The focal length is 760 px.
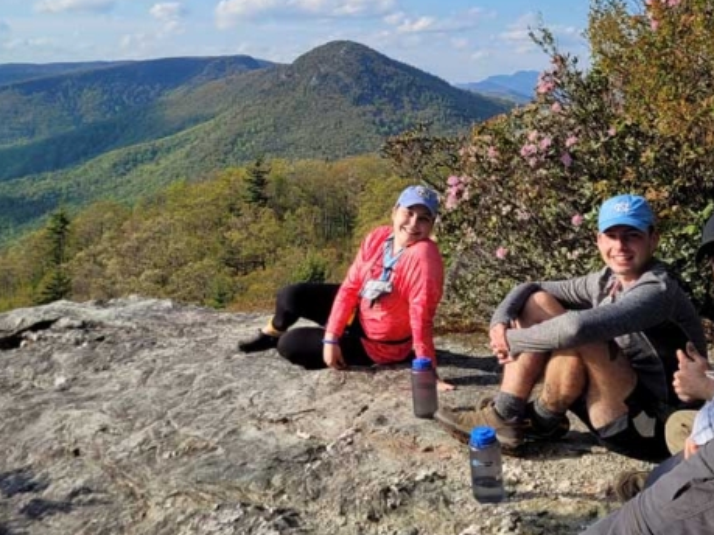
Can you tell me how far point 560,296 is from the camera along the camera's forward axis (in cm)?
497

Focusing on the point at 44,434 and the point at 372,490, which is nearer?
the point at 372,490

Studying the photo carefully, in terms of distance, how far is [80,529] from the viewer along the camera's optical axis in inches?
216

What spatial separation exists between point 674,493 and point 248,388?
516cm

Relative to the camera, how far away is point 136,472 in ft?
19.9

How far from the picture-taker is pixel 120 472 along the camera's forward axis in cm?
615

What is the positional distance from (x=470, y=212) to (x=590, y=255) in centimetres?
152

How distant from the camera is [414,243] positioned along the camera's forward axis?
6.05 m

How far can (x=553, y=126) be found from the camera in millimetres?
8247

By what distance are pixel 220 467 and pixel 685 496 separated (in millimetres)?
3906

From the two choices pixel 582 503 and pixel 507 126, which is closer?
pixel 582 503

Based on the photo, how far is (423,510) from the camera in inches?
183

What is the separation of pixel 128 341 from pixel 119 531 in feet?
15.5

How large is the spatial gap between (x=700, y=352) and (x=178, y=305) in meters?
8.69

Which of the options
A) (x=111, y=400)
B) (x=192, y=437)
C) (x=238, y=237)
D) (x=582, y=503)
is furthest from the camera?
(x=238, y=237)

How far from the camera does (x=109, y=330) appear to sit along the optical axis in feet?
33.5

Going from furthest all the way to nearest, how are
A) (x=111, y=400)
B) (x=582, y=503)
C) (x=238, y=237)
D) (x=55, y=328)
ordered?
(x=238, y=237) > (x=55, y=328) > (x=111, y=400) > (x=582, y=503)

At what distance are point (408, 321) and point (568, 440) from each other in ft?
5.82

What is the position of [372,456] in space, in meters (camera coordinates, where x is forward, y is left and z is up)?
(5.42, -0.11, -1.34)

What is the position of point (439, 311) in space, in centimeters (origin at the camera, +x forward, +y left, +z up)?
(1000, -107, -58)

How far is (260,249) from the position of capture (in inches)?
2909

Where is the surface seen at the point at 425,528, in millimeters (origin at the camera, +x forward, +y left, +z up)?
(4481, -399, -1527)

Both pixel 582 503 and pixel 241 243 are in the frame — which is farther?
pixel 241 243
